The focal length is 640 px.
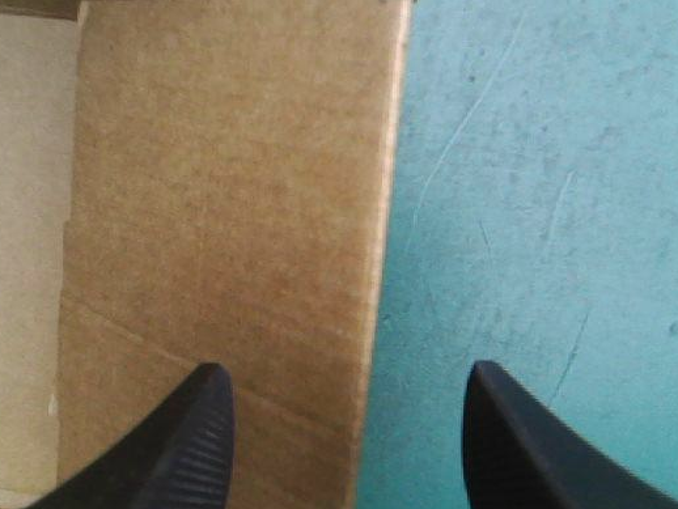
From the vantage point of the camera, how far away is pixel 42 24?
22.2 cm

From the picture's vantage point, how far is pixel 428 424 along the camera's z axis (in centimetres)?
24.0

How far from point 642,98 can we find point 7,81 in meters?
0.221

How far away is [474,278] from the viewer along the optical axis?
23.5 cm

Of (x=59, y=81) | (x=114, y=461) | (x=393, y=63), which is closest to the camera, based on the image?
(x=114, y=461)

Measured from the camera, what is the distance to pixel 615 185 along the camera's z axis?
0.231 meters

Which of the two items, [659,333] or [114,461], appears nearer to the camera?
[114,461]

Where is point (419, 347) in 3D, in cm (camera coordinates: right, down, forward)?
(2.9, 3.4, 23.7)

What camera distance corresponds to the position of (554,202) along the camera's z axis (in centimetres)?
23.2

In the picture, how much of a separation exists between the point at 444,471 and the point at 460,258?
79 mm

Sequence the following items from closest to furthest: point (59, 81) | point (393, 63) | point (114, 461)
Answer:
point (114, 461) → point (393, 63) → point (59, 81)

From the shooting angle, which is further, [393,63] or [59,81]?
[59,81]

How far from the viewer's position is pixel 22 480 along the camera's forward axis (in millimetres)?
237

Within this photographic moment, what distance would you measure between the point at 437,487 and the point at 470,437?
139 millimetres

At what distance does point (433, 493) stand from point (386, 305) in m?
0.073

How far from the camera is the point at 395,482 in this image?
0.243 meters

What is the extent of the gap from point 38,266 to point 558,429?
0.638ft

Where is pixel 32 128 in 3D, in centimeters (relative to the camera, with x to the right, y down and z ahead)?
(-10.7, -4.4, 22.6)

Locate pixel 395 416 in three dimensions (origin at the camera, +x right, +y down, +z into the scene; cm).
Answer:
(2.1, 6.0, 24.0)

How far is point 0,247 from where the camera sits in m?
0.229

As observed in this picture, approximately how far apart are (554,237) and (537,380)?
52 mm

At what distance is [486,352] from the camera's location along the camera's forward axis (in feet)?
0.779
